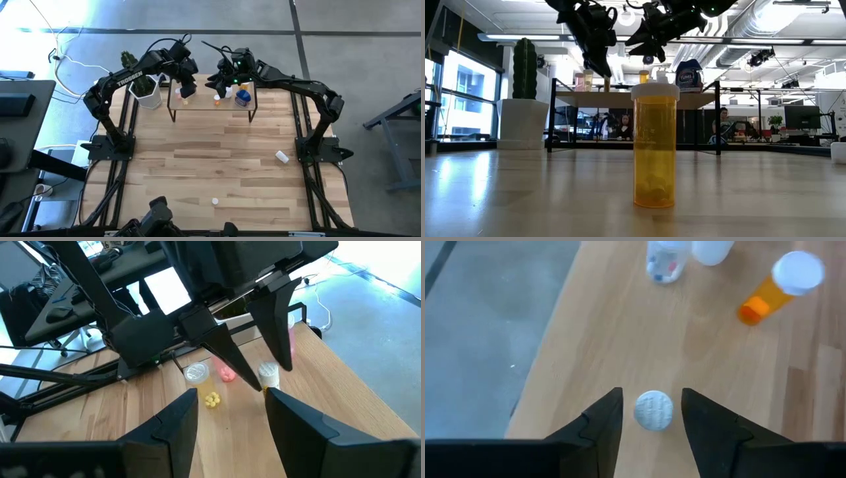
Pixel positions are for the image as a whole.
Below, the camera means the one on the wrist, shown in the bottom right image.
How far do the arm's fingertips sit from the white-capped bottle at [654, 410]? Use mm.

13

